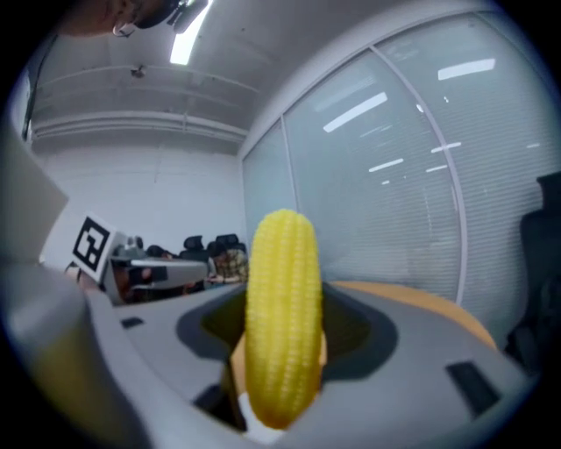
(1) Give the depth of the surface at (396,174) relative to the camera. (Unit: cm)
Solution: 55.1
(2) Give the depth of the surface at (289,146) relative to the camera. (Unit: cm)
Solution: 117.8
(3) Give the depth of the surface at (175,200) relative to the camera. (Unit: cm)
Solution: 158.2
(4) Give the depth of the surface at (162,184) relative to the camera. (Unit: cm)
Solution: 148.6
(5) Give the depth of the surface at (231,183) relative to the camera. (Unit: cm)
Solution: 212.9
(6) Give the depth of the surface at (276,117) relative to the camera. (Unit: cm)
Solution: 127.2
